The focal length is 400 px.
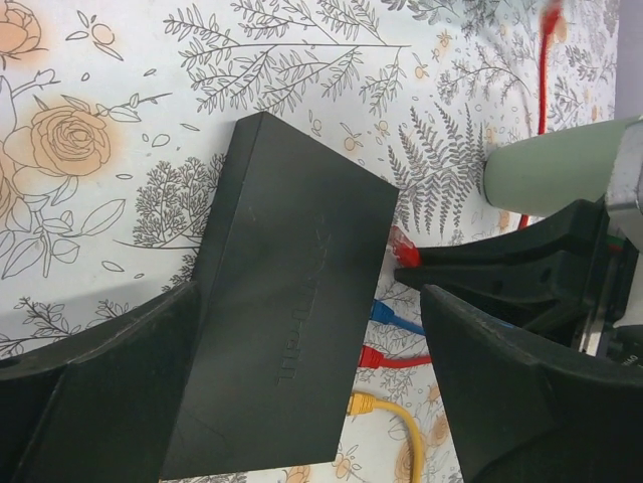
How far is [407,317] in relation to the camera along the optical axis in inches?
11.30

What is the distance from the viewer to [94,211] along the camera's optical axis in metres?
0.155

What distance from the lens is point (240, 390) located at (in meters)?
0.174

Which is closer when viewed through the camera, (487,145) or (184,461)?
(184,461)

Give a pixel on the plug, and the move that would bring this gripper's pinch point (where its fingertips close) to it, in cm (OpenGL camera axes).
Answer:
(404,248), offset (5.9, 1.6, -10.4)

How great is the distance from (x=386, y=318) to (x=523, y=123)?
0.267 meters

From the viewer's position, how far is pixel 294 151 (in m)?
0.183

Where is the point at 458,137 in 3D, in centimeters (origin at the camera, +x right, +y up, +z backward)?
(11.6, 8.6, -31.3)

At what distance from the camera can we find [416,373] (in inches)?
11.82

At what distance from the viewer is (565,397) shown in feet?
0.211

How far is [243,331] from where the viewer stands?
173 millimetres

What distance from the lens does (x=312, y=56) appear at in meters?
0.217

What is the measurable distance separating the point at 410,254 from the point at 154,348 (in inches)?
7.19

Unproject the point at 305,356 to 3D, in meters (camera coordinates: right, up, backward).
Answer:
(-0.004, -0.055, -0.196)

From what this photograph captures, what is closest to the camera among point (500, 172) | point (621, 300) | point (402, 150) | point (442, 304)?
point (442, 304)

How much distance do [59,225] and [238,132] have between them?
84mm

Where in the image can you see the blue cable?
[387, 314]

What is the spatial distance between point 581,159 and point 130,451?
0.313 m
